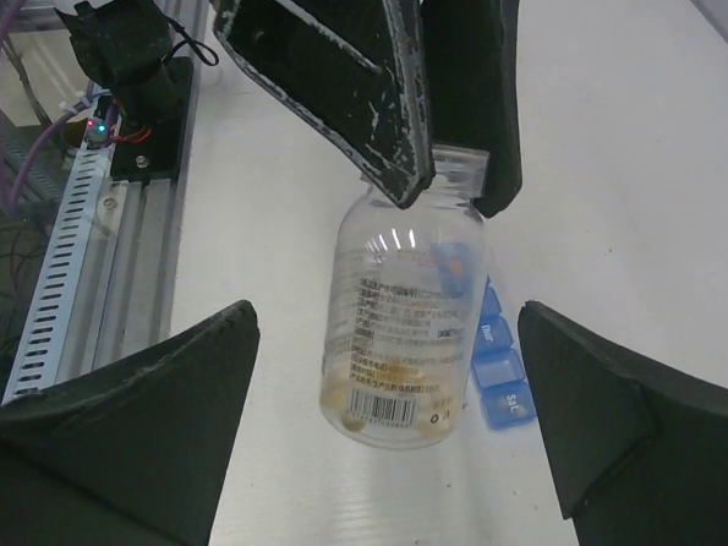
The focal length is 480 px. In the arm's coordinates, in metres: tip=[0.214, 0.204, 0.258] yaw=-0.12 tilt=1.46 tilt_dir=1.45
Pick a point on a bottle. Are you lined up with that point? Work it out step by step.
Bottle: pixel (409, 277)
Spot straight below the gripper: (388, 311)
Offset right in the image ≈ 0.006 m
Offset up in the image ≈ 0.004 m
Image right, in the arm's axes = (cos(yaw), sin(yaw)) = (cos(-0.12), sin(-0.12)) = (0.993, -0.120)
Image up, in the arm's axes = (-sin(yaw), cos(yaw)) = (0.120, 0.993)
Move = offset right * image right + offset up * image up = 0.006 * (0.993, -0.120) + 0.004 * (0.120, 0.993) = (0.006, 0.003) m
Goal = tip + move = (0.214, 0.204) + (0.006, 0.003) = (0.220, 0.207) m
Length of the move = sqrt(0.006^2 + 0.003^2) = 0.007 m
Lined up (within 0.02 m)? 0.007 < 0.02, so yes
